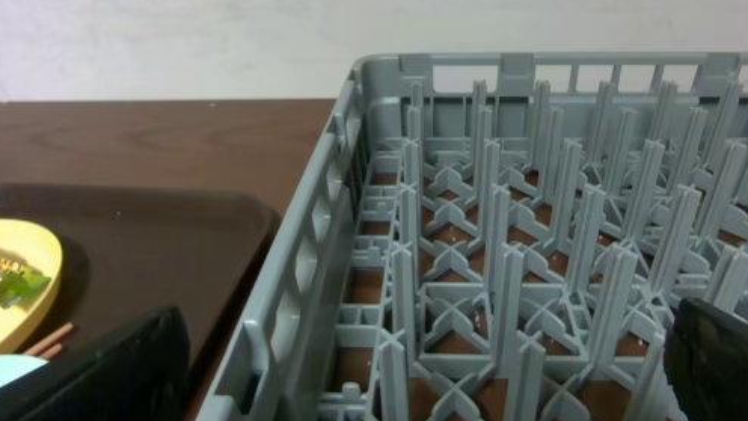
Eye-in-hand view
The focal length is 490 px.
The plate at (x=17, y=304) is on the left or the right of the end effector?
The answer is left.
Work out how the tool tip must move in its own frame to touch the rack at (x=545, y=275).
In the end effector's own frame, reaching the rack at (x=545, y=275) takes a move of 0.084 metres to the right, 0.133 metres down and 0.199 metres forward.
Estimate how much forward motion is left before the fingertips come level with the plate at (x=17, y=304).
The plate at (x=17, y=304): 0.170 metres.
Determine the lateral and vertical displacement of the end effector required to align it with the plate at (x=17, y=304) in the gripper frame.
The alignment correction needed for the plate at (x=17, y=304) in the gripper's frame is 0.256 metres to the left and 0.137 metres down.
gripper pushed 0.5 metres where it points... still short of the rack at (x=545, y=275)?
No.
